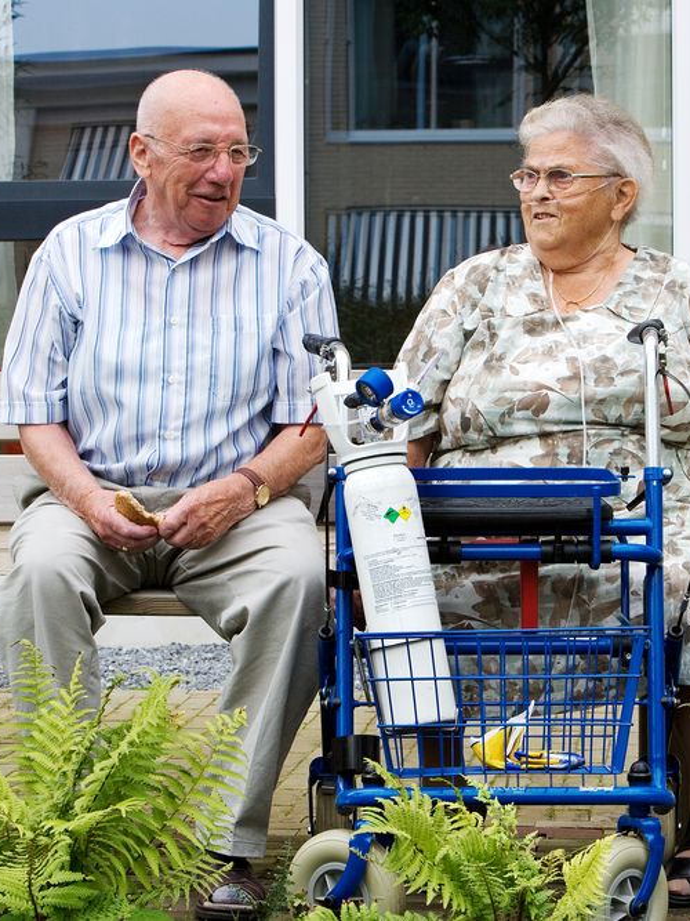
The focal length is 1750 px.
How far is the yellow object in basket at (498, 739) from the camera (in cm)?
318.8
